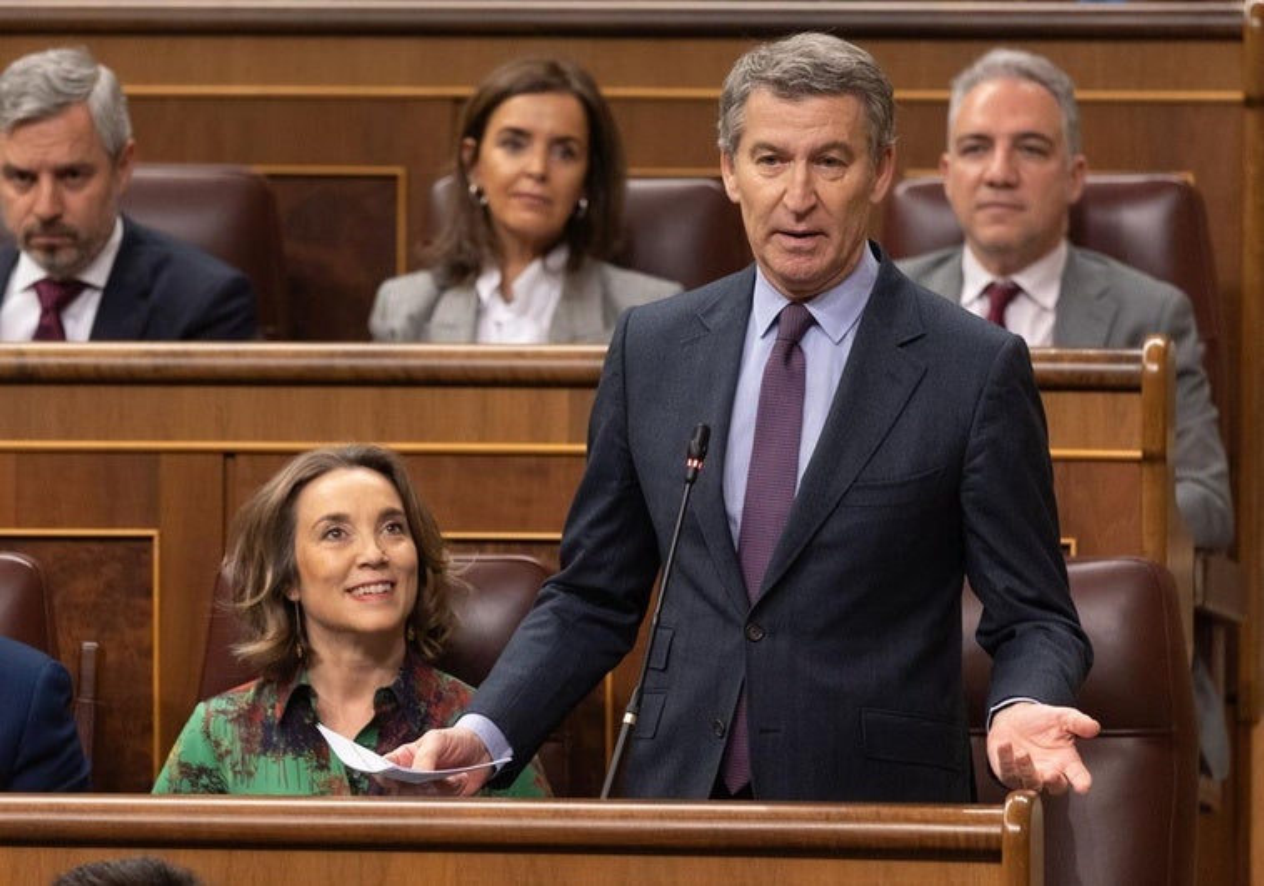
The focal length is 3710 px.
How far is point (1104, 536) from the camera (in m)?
4.42
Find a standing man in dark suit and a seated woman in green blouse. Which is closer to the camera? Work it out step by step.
Standing man in dark suit: pixel (847, 528), depth ≈ 354.1 cm
Seated woman in green blouse: pixel (327, 633), depth ≈ 418.6 cm
Comparison: 354.1 < 418.6
Closer: standing man in dark suit
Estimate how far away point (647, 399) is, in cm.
367.4
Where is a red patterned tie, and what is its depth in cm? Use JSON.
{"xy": [767, 489], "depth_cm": 359.7}
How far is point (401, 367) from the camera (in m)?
4.51
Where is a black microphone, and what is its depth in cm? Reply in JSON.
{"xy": [632, 701], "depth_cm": 362.2}
